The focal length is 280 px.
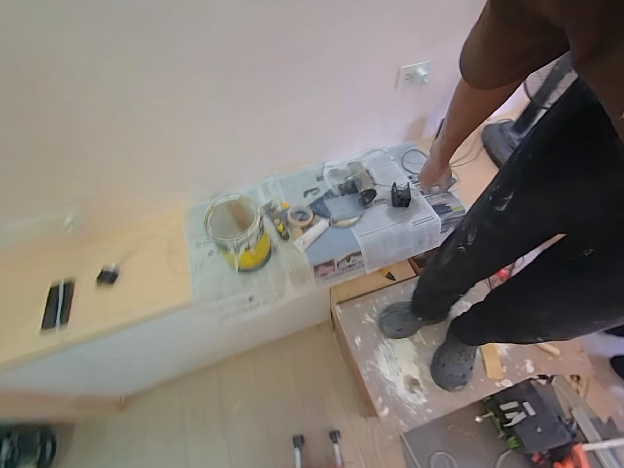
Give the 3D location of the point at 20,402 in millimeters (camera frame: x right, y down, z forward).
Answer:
(-1181, 682, 1124)

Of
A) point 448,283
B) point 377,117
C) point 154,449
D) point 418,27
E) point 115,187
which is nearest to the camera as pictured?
point 448,283

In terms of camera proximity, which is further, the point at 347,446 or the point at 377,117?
the point at 347,446

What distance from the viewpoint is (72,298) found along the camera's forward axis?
3.046ft

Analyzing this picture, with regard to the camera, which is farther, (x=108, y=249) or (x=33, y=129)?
(x=108, y=249)

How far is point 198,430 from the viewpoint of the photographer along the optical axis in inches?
69.88

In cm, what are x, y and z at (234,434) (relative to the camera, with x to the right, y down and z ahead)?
(-50.6, 132.0, 182.2)

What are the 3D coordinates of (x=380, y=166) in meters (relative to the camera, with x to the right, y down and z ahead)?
(0.282, -0.278, 1.143)

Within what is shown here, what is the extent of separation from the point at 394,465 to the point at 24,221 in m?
1.838

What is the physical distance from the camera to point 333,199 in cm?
106.7

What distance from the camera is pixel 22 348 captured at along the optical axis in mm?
830

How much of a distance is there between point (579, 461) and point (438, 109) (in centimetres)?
164.6

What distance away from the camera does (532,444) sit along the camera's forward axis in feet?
3.914

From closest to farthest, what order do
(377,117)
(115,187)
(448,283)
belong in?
1. (448,283)
2. (115,187)
3. (377,117)

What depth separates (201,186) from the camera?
106.6 cm

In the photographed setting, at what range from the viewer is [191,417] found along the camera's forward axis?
179.2cm

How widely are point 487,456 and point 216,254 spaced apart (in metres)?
1.571

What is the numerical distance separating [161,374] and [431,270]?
1396mm

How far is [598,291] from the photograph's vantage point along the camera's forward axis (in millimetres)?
463

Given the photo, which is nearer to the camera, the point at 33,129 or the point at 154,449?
the point at 33,129

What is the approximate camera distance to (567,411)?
53.68 inches

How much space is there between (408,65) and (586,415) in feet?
6.032

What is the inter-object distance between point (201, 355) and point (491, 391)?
4.207 ft
